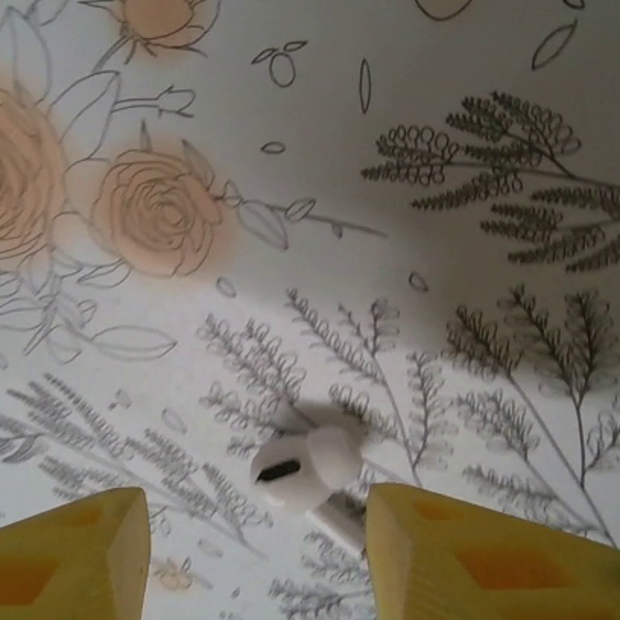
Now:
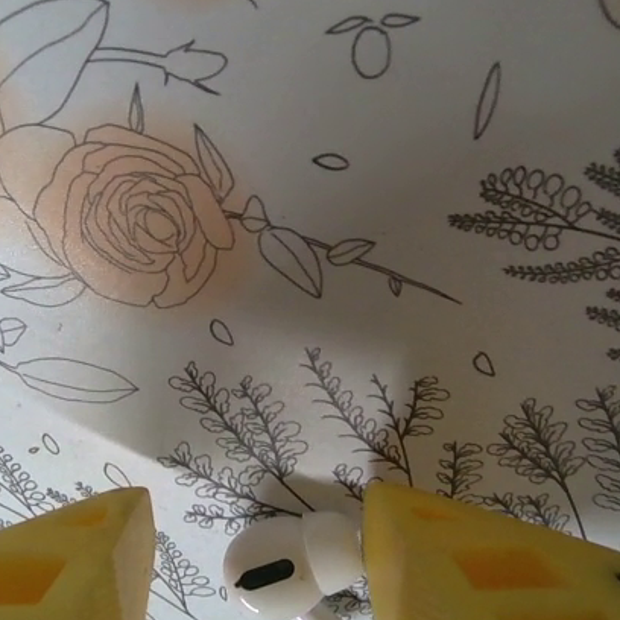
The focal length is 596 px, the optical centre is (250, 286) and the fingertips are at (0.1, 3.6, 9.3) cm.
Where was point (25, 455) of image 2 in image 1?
[107, 411]
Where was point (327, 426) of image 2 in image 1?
[316, 353]
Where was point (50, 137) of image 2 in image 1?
[96, 166]
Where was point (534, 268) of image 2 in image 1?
[432, 199]
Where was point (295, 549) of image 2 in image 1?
[301, 451]
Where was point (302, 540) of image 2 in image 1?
[307, 445]
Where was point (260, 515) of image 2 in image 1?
[280, 438]
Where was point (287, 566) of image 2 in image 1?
[296, 464]
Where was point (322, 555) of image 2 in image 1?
[325, 457]
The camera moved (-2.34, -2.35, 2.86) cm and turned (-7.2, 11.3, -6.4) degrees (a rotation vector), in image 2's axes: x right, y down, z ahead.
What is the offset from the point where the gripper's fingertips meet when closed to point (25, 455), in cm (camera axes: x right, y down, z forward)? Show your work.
Same point in image 1: (107, 411)
Lens distortion: small
Corrected for the turn = (107, 411) rotated by (7.2, -11.3, 6.4) degrees = (-31, 316)
Disparity in y = 316 - 455 = -139 px
Pixels from centre = 316 - 286 = 30 px
Depth = (focal length * move down - pixels from centre * move ahead) / disparity = (596 * (-2.35) - 30 * 2.86) / (-139) = (-1400.6 - 85.8) / (-139) = -1486.4 / (-139) = 10.7 cm
Right of the camera = (x - centre x) * depth / focal length = (25 - 250) * 10.7 / 596 = -4.0 cm
Down from the camera = (y - centre y) * depth / focal length = (455 - 286) * 10.7 / 596 = 3.0 cm
Offset = (right, down, depth) - fingertips = (-4.0, 3.0, 10.7) - (0.1, 3.6, 9.3) = (-4.1, -0.6, 1.4) cm
Would closing now pinch that exact spot? maybe
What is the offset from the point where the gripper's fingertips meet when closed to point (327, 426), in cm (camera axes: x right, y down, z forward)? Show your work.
Same point in image 1: (316, 353)
Lens distortion: small
Corrected for the turn = (316, 353) rotated by (7.2, -11.3, 6.4) degrees = (194, 278)
Disparity in y = 278 - 426 = -148 px
Pixels from centre = 278 - 286 = -8 px
Depth = (focal length * move down - pixels from centre * move ahead) / disparity = (596 * (-2.35) - (-8) * 2.86) / (-148) = (-1400.6 - (-22.88)) / (-148) = -1377.72 / (-148) = 9.3 cm
Right of the camera = (x - centre x) * depth / focal length = (327 - 250) * 9.3 / 596 = 1.2 cm
Down from the camera = (y - centre y) * depth / focal length = (426 - 286) * 9.3 / 596 = 2.2 cm
Offset = (right, down, depth) - fingertips = (1.2, 2.2, 9.3) - (0.1, 3.6, 9.3) = (1.1, -1.4, 0.0) cm
Would closing now pinch that exact spot? maybe
